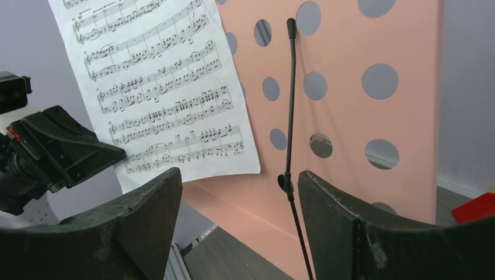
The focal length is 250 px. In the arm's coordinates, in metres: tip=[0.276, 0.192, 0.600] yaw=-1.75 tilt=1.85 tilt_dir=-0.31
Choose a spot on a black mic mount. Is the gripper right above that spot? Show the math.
Black mic mount: at (293, 29)
Where the gripper would land: (299, 274)
Error right in the image ≈ 0.061 m (measured in the arm's xy plane; from this camera angle, the point appears left of the landing spot)
Error up in the image ≈ 0.067 m
Image right, in the arm's axes = (cos(yaw), sin(yaw)) = (cos(-1.75), sin(-1.75)) = (-0.178, -0.984)
Image up, in the arm's axes = (-sin(yaw), cos(yaw)) = (0.984, -0.178)
Move = error right × image right + error up × image up = 0.061 × (-0.178, -0.984) + 0.067 × (0.984, -0.178) = (0.055, -0.072) m
Target = tip + move = (0.276, 0.192) + (0.055, -0.072) = (0.331, 0.120) m
Distance to move = √(0.055² + (-0.072)²) = 0.091 m
Lined up (within 0.02 m)? 0.091 ≥ 0.02, so no
